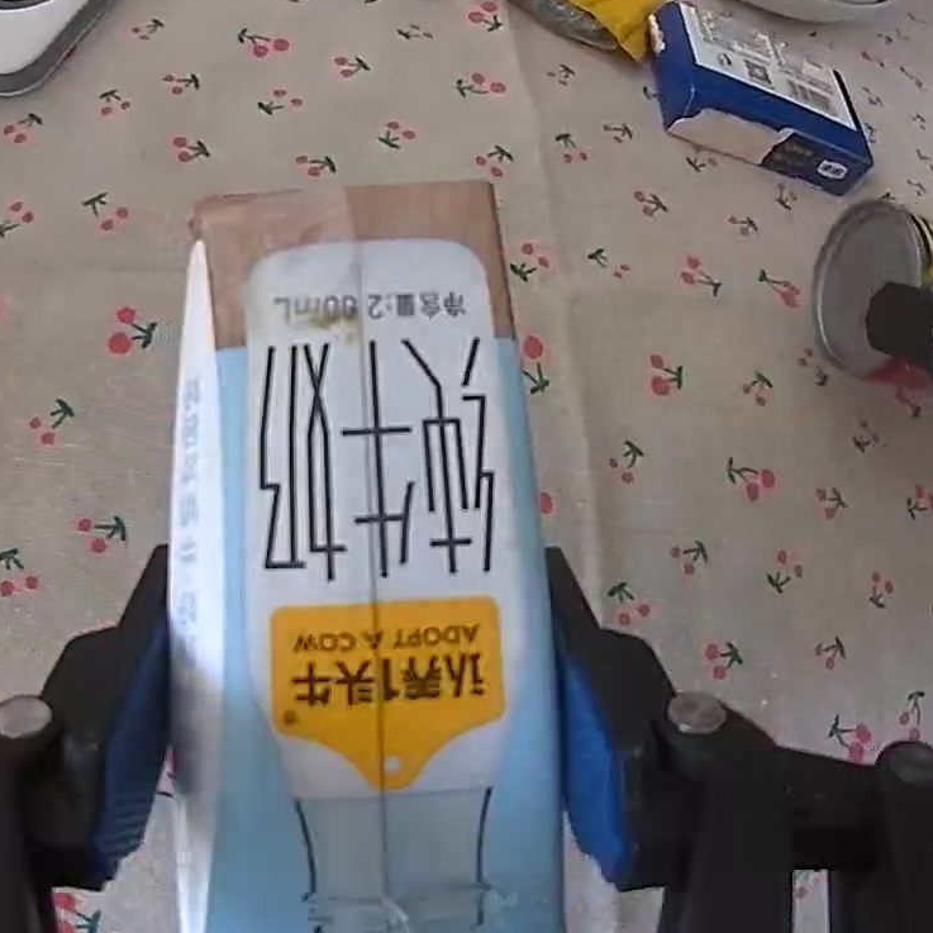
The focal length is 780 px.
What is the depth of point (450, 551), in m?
0.095
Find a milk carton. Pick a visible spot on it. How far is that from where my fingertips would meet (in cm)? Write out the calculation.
Where the fingertips would meet: at (355, 576), depth: about 13.1 cm
Milk carton: at (365, 590), depth: about 9.3 cm
Ahead = object depth - fingertip depth = 9.3 - 13.1 = -3.8 cm
Right of the fingertips: about 0.1 cm
Down from the fingertips: about -0.8 cm
Straight-line distance = sqrt(ahead^2 + right^2 + down^2) = sqrt((-3.8)^2 + 0.1^2 + (-0.8)^2) = 3.9 cm
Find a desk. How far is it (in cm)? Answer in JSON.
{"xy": [10, 286], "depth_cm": 20.2}
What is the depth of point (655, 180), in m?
0.251
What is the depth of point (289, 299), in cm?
10.7
